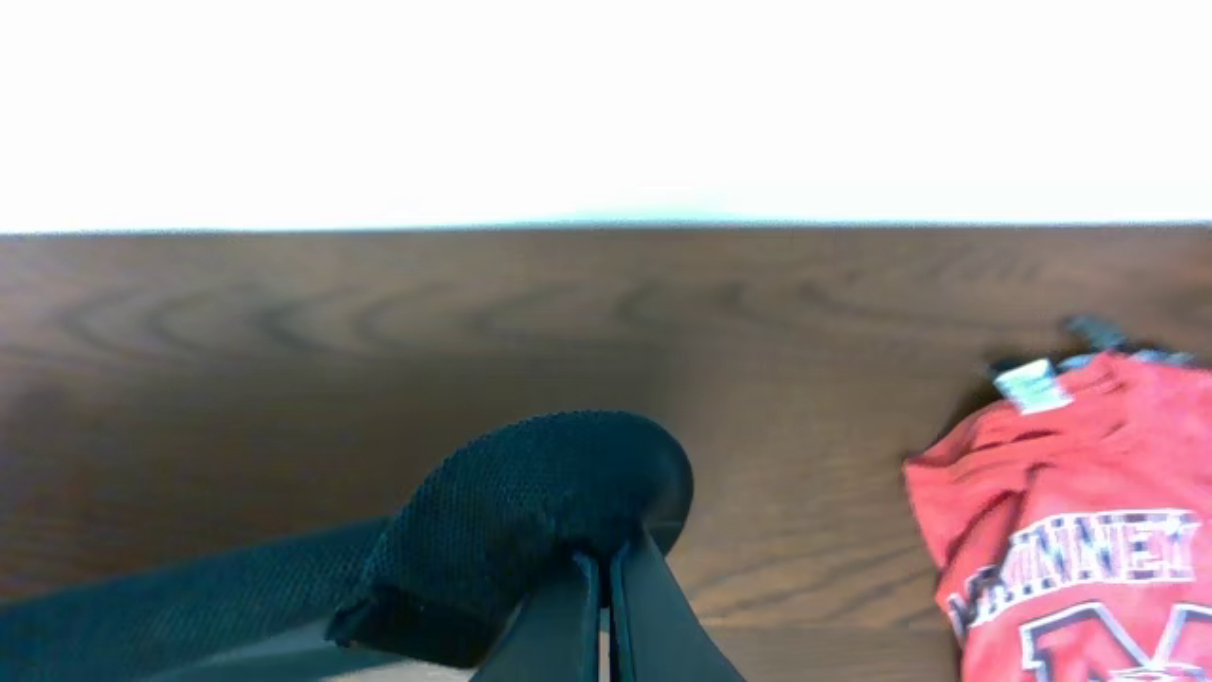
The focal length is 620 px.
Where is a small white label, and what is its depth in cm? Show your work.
Location: (1029, 385)
Edges: (1024, 366), (1040, 411)
Size in the image = sqrt((1040 - 1024)^2 + (411 - 366)^2) = 48 px
Actual size ≈ 3.5 cm
Distance from the camera = focal length * actual size / size in the image = 620 * 3.5 / 48 = 45.2 cm
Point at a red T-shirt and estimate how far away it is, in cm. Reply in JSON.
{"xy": [1063, 493], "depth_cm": 41.0}
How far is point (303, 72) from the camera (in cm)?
43.6
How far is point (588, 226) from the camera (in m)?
0.597
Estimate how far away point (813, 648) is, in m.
0.436
